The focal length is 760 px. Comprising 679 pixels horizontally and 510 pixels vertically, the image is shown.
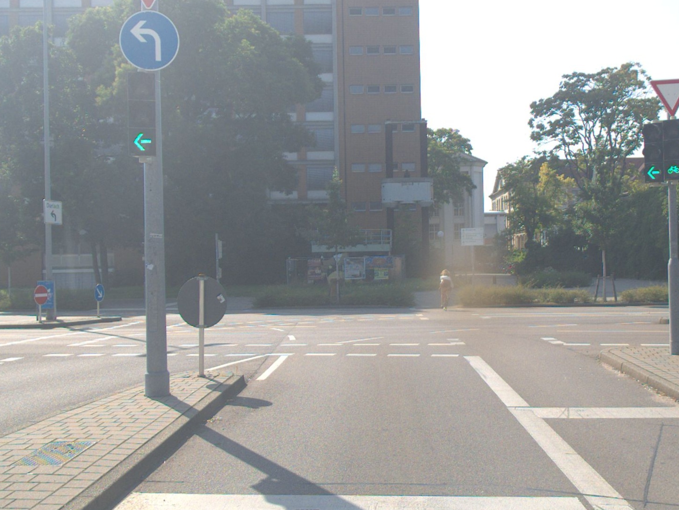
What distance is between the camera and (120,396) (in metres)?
8.08

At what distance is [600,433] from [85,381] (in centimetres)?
668

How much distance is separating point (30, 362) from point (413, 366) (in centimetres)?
655

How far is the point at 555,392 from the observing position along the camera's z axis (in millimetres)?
8588

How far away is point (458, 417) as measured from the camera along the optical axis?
740 cm

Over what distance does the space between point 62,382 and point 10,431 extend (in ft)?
10.8

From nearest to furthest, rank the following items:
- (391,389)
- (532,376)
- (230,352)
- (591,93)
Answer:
1. (391,389)
2. (532,376)
3. (230,352)
4. (591,93)

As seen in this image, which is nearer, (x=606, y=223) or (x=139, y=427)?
(x=139, y=427)

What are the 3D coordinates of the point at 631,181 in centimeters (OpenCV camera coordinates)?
(2546, -606, 6489)

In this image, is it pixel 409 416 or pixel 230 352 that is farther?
pixel 230 352

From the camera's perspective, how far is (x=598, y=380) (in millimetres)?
9363

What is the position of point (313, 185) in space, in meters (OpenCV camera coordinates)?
(-2.51, -6.44, 73.91)

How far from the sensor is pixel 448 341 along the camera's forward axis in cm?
1431

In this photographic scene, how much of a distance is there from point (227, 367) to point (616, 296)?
2512 centimetres

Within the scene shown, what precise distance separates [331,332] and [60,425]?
38.7 ft

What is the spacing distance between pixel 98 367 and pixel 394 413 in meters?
6.08

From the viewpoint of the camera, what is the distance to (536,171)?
6267cm

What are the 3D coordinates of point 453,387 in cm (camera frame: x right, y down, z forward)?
(136, 151, 901)

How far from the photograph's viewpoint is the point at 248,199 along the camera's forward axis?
155 feet

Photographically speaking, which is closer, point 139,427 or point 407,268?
point 139,427

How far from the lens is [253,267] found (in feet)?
176

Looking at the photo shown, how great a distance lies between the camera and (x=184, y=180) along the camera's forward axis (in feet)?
166

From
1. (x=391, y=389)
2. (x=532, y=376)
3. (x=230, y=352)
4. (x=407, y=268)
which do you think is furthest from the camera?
(x=407, y=268)
